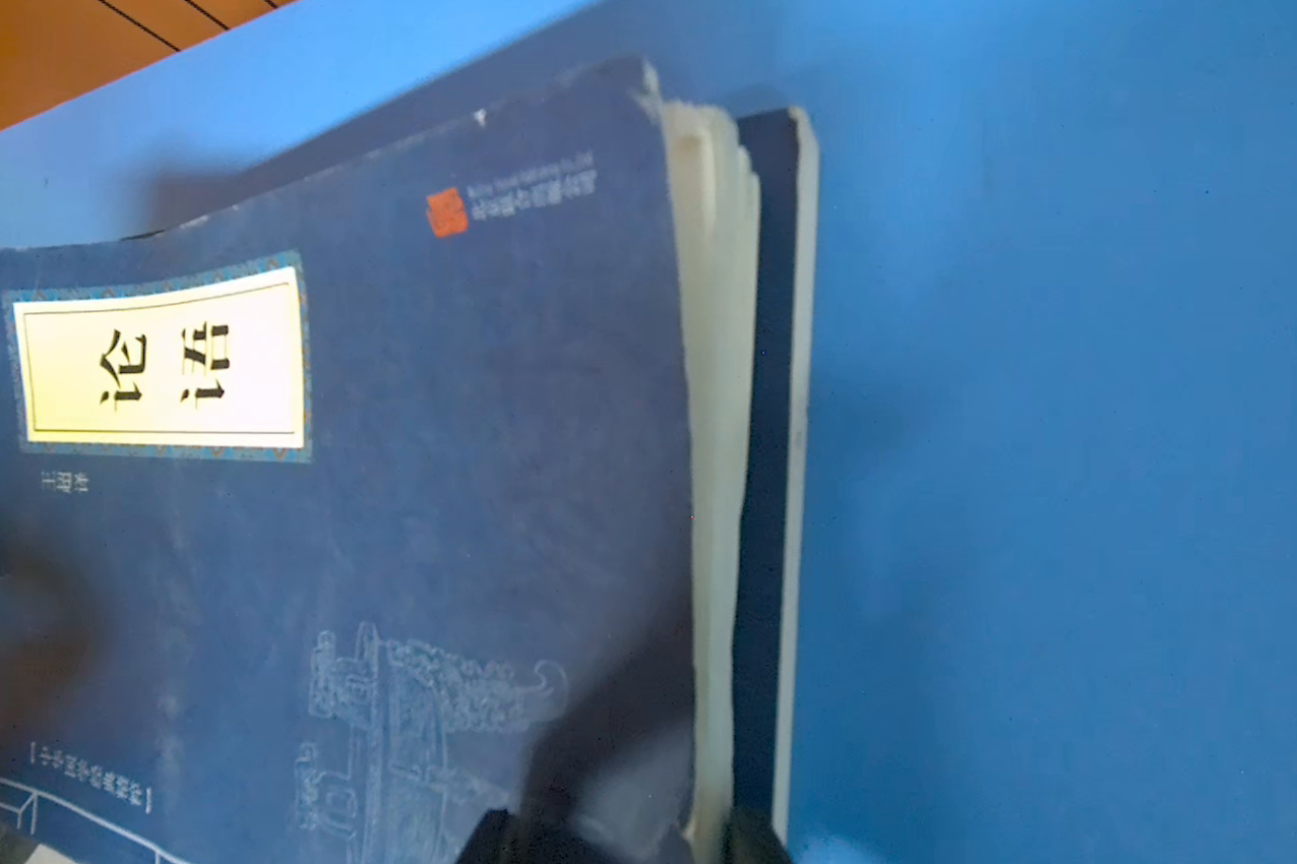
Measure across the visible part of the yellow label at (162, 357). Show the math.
True size ≈ 3.0 cm
Endpoints: (154, 292), (173, 446)
Apparent size = √((173 − 154)² + (446 − 292)²) = 155 px
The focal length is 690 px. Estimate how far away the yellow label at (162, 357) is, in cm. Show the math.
Distance from the camera = focal length × true size / apparent size = 690 × 3.0 / 155 = 13.4 cm
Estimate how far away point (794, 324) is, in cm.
10.4
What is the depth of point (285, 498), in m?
0.121
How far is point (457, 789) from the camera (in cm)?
10.2
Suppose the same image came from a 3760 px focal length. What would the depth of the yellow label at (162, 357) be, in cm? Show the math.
Distance from the camera = focal length × true size / apparent size = 3760 × 3.0 / 155 = 72.8 cm
